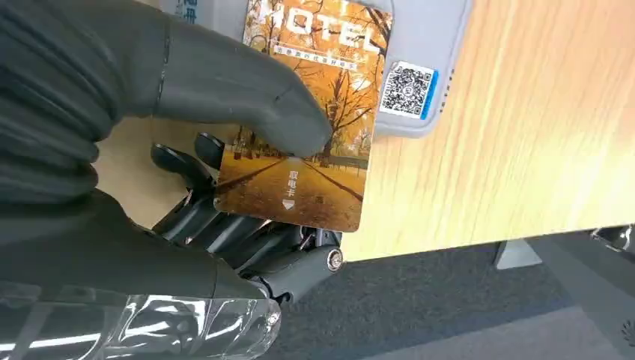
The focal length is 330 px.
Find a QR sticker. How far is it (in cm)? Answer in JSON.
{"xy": [411, 82], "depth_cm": 13.6}
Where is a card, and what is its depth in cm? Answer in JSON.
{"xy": [325, 37], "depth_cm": 11.3}
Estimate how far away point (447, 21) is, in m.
0.130
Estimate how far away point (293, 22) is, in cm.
11.1
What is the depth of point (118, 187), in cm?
16.4
